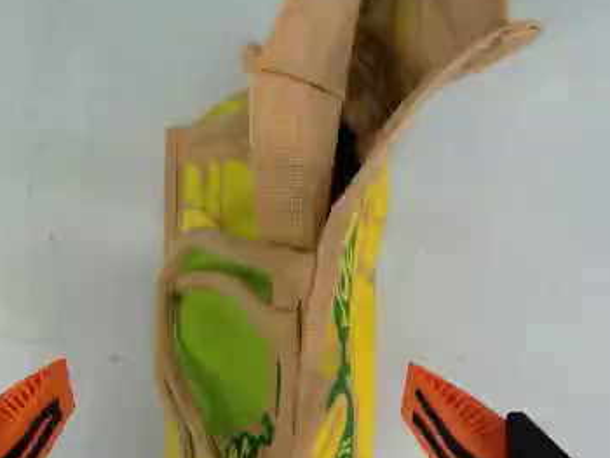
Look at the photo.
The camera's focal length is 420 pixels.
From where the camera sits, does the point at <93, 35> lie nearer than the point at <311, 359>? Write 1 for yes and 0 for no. 0
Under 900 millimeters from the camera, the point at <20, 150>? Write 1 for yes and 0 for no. 1
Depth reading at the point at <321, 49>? approx. 190 millimeters
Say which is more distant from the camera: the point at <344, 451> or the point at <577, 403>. the point at <577, 403>
